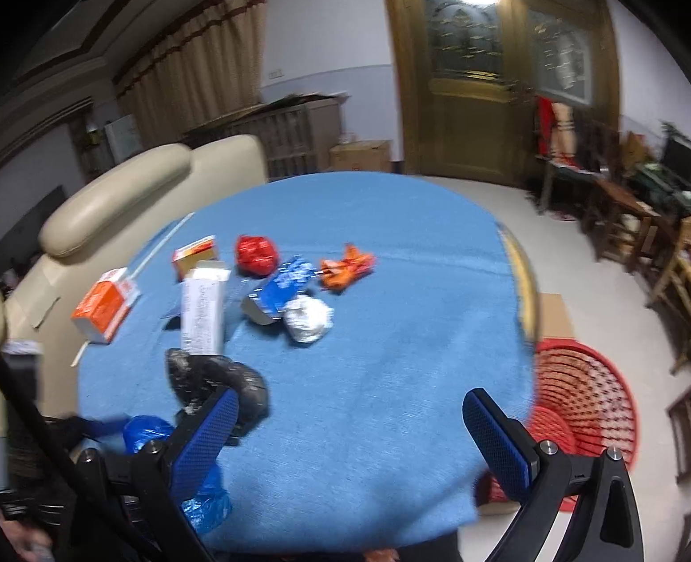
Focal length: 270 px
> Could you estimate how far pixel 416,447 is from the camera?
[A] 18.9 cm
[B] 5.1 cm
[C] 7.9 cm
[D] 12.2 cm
[A] 18.9 cm
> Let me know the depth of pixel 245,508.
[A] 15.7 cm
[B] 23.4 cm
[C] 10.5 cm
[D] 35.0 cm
[A] 15.7 cm
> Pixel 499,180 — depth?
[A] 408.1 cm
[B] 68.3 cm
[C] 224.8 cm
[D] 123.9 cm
[C] 224.8 cm
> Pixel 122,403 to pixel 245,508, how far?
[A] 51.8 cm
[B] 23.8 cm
[B] 23.8 cm
